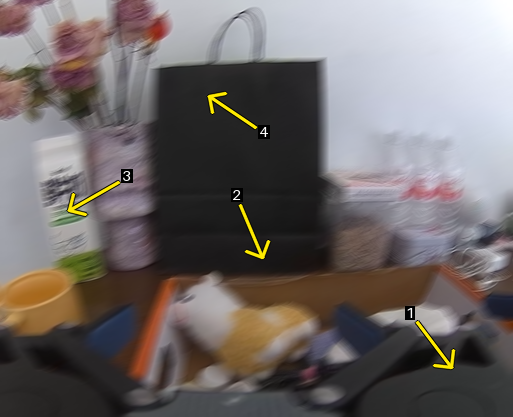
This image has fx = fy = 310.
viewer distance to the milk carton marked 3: 40 cm
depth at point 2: 48 cm
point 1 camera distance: 6 cm
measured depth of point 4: 43 cm
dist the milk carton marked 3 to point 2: 31 cm
